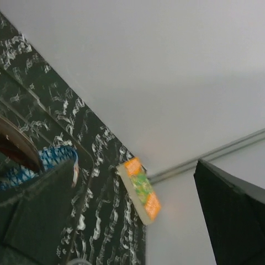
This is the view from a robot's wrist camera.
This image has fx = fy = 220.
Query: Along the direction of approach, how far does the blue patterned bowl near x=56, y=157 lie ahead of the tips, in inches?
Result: 4.1 in
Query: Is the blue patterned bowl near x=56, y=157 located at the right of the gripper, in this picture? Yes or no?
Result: no
